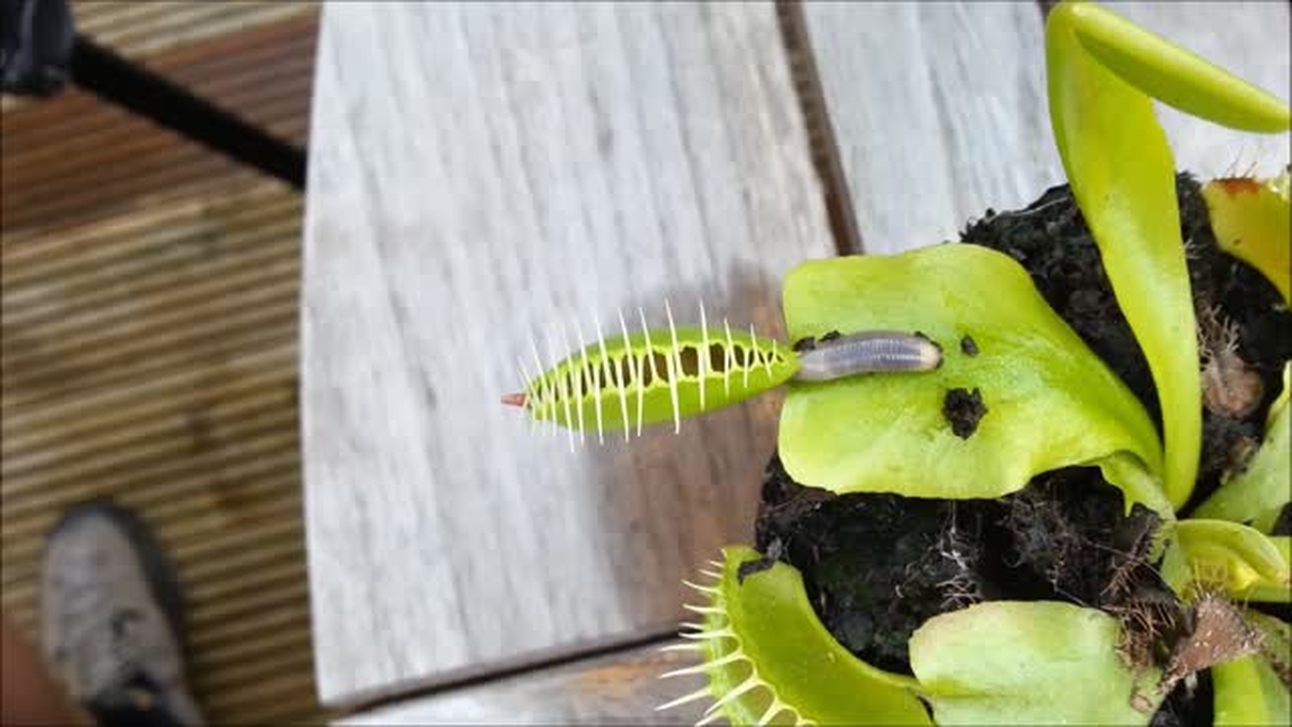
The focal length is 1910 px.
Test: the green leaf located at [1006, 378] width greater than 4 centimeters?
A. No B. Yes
A

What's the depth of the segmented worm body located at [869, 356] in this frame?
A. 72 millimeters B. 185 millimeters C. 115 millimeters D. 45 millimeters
B

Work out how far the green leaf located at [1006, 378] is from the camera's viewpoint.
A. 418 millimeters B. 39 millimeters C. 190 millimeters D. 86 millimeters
C

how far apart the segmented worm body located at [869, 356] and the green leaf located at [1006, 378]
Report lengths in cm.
1.5 centimeters

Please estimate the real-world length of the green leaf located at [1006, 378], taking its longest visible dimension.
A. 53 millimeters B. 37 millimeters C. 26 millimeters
B

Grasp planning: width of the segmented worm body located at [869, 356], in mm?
4 millimeters

